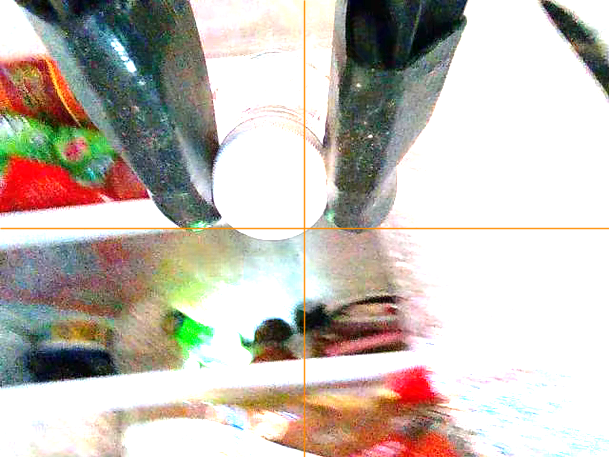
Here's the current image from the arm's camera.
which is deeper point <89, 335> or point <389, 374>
Point <89, 335>.
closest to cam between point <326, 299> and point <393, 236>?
Point <393, 236>.
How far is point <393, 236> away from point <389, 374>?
7.7cm.
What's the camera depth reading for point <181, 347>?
52.4cm.
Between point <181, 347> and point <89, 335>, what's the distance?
13.2cm.
